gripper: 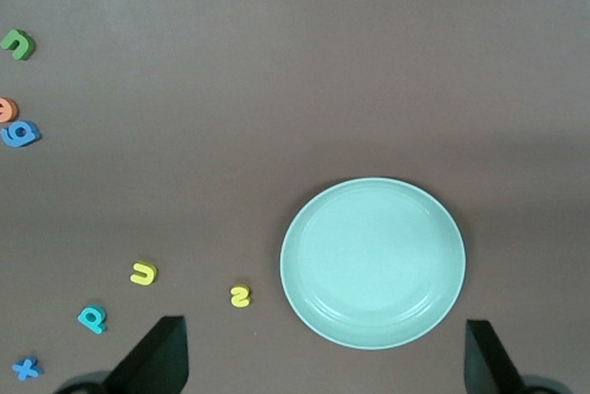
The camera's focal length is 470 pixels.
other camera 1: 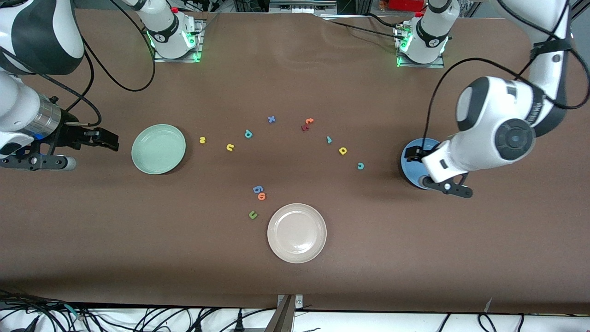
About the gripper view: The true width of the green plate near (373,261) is eight inches.
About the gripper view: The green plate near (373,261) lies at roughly twenty-one inches from the camera.
